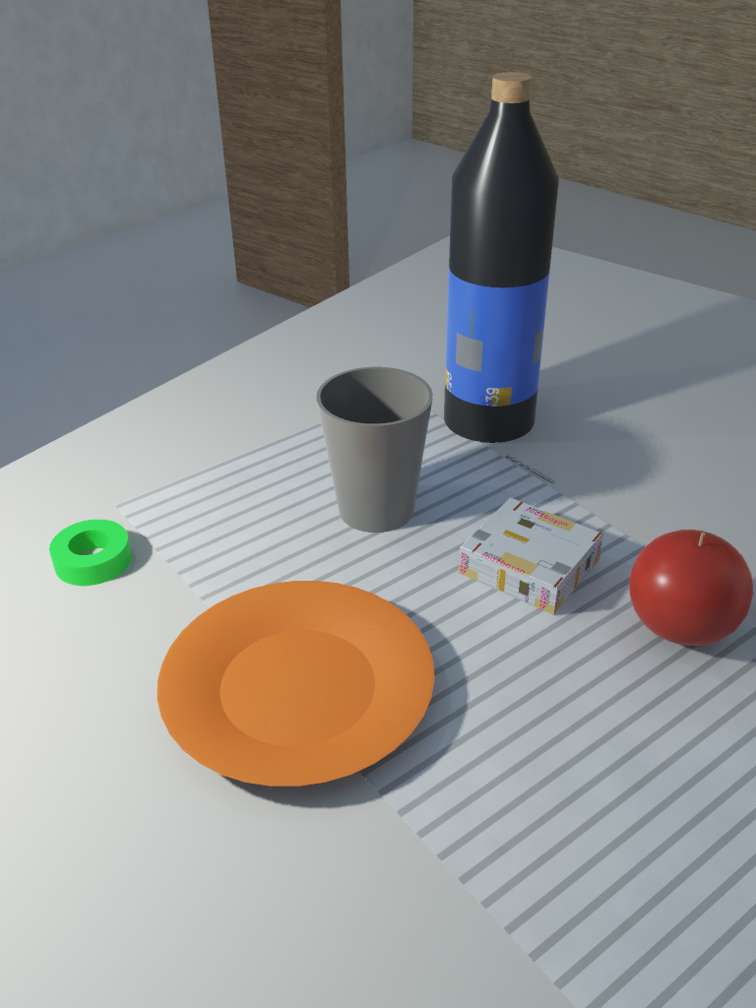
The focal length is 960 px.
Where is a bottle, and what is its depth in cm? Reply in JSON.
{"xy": [499, 270], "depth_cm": 79.5}
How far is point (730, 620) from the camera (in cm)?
64.3
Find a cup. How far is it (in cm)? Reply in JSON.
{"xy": [377, 451], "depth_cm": 73.0}
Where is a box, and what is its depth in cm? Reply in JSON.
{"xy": [531, 554], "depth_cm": 72.3}
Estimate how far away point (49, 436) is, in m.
2.391
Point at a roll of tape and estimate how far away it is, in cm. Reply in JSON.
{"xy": [94, 563], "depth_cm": 73.5}
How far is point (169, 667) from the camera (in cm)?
65.0
